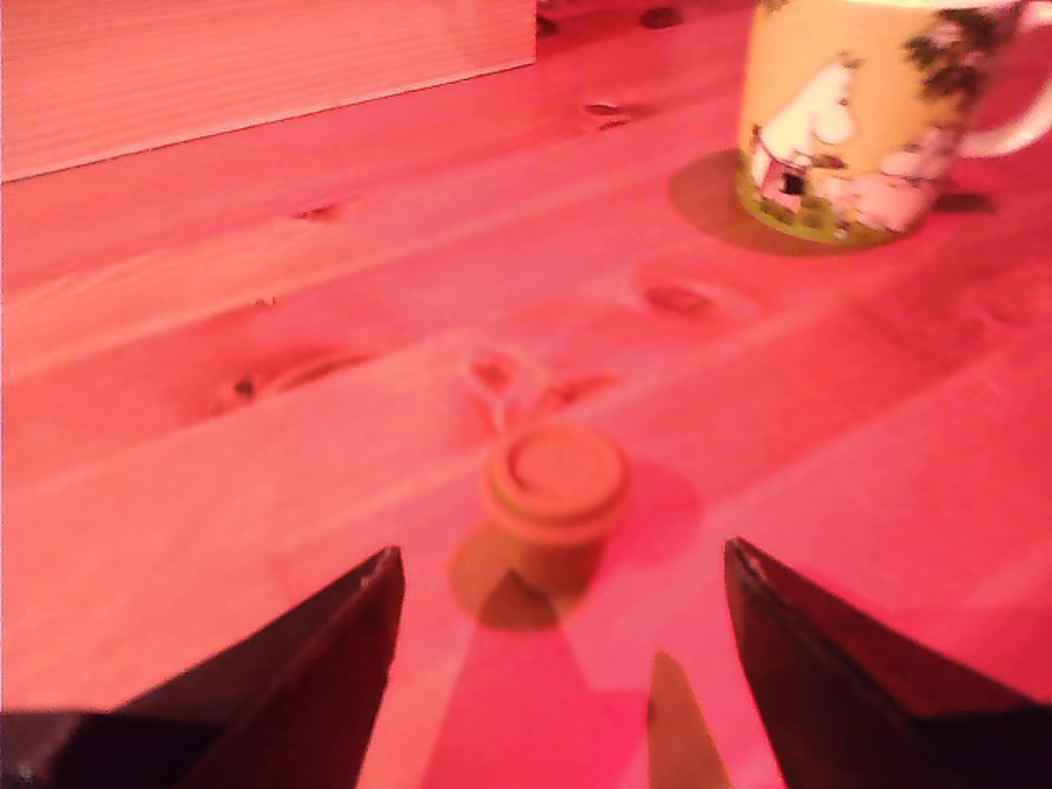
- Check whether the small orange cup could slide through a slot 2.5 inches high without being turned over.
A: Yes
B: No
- A
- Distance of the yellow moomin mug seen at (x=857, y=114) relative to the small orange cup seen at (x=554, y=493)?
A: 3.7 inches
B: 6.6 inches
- B
